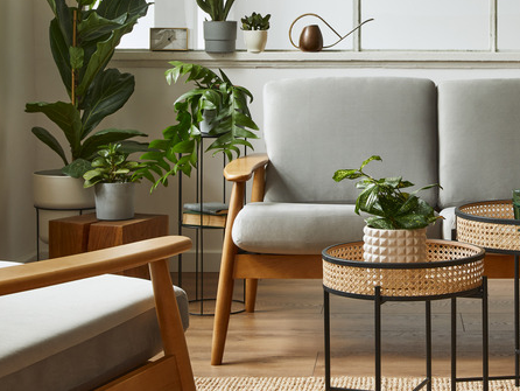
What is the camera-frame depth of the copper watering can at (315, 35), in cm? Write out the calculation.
Edge pixels: (288, 36), (374, 18)
Physical span across the view: about 38.2 cm
Span in pixels = sqrt((374 - 288)^2 + (36 - 18)^2) = 88 px
Focal length: about 930 px
Distance from the camera = focal length * physical span / span in pixels = 930 * 38.2 / 88 = 403.7 cm
